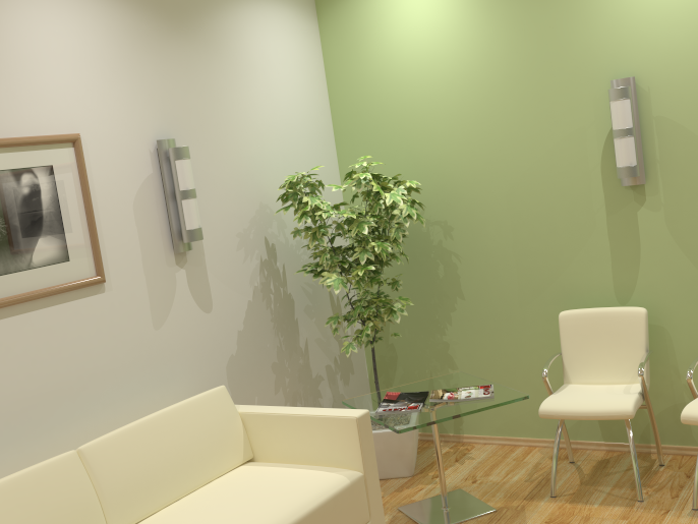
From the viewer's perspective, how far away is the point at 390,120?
18.6ft

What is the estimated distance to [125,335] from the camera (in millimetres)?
4361

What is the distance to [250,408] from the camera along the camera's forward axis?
4.50 meters

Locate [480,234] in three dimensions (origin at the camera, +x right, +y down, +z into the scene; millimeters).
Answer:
(803, -167, 5474)

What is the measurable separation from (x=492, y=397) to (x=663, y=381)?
1168 millimetres

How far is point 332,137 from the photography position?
591 cm

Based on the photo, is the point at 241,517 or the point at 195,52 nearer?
the point at 241,517

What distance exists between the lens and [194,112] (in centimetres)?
485

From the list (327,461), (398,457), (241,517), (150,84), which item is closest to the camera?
(241,517)

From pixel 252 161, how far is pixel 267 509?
2198 millimetres

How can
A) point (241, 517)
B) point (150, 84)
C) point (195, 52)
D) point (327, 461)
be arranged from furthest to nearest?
1. point (195, 52)
2. point (150, 84)
3. point (327, 461)
4. point (241, 517)

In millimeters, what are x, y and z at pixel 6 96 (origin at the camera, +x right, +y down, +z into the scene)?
(-1456, -706, 3888)

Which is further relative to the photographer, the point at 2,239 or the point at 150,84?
the point at 150,84

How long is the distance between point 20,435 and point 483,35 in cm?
330

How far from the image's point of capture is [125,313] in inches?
172

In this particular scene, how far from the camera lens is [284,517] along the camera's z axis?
12.0 ft

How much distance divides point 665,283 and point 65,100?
3.24m

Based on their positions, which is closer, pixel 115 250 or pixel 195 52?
pixel 115 250

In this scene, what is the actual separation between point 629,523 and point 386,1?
332 centimetres

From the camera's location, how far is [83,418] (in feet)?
13.5

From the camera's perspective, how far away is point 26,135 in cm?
396

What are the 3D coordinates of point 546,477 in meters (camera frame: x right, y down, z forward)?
(1.10, 1.20, 4.99)

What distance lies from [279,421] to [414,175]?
2002mm
